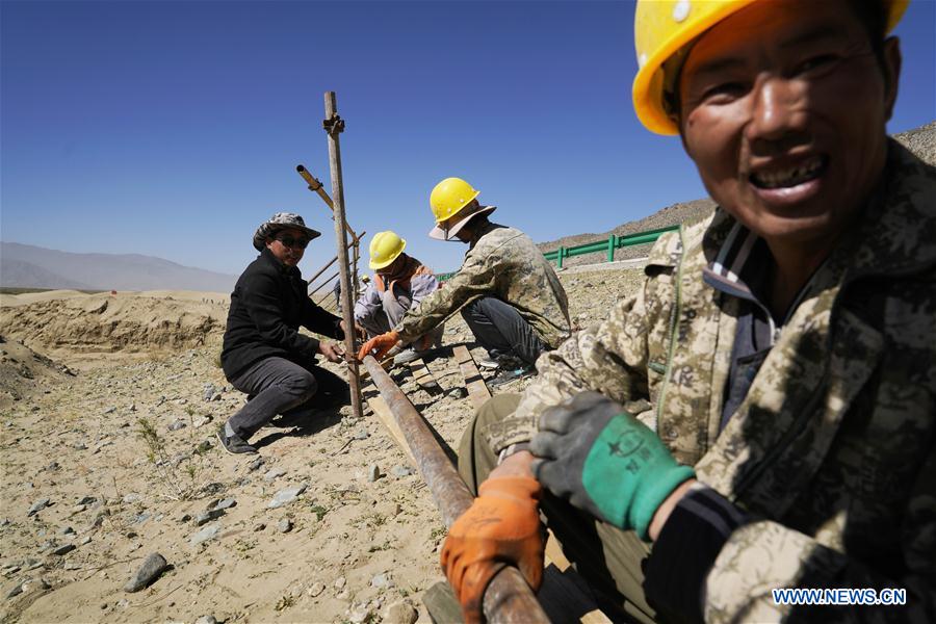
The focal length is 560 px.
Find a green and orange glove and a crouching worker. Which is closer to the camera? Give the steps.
Green and orange glove: pixel (604, 461), depth: about 89.8 cm
Crouching worker: pixel (278, 337), depth: about 261.2 cm
Comparison: 89.8 < 261.2
Answer: green and orange glove
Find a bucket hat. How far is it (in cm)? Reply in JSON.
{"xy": [281, 225], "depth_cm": 265.4}
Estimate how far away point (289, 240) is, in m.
2.698
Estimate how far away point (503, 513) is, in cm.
96.6
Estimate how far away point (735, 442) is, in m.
0.917
